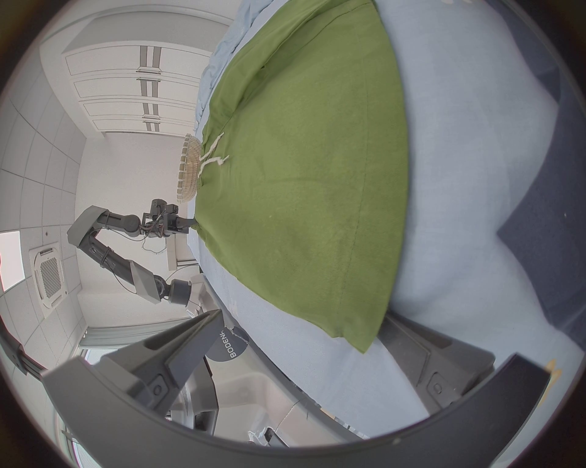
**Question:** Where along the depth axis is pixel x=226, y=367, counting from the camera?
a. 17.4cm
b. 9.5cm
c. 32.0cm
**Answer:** a

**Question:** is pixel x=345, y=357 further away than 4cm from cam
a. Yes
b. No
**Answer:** a

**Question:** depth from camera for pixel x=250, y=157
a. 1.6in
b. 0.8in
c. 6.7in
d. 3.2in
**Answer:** c

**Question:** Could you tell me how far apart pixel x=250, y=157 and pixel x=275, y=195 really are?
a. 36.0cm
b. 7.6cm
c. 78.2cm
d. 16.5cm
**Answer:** b

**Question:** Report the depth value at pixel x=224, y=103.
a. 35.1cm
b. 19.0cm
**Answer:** b

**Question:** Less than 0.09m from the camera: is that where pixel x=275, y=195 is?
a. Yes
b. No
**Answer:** b

